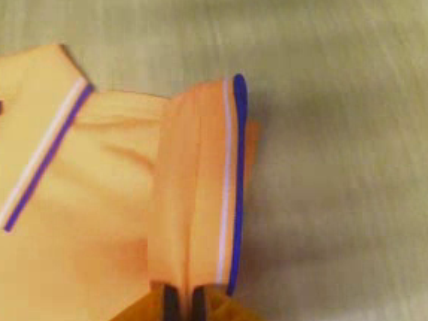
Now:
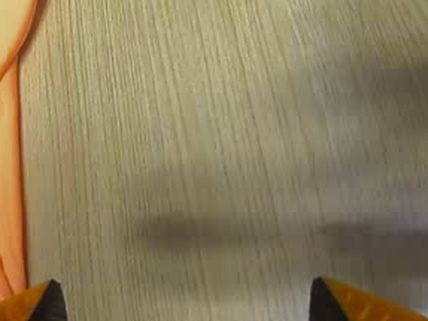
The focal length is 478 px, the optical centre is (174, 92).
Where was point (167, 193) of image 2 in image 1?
out of view
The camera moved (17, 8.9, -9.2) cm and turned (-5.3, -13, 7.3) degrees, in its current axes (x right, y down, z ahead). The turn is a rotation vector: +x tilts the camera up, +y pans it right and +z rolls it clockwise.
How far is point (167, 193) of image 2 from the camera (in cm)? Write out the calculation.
Match in image 1: out of view, so can't triangulate
Depth ≈ 24.4 cm
